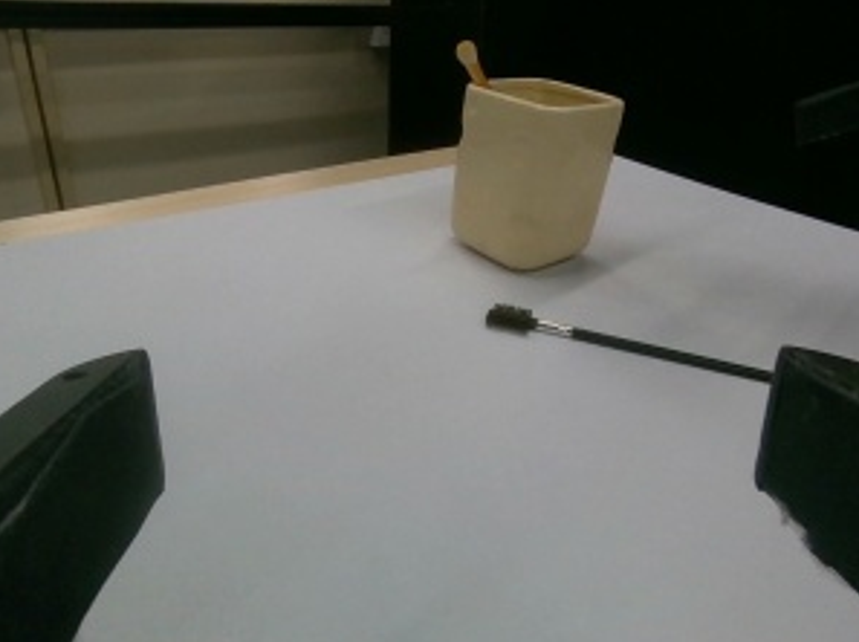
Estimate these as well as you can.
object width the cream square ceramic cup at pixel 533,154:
4 inches
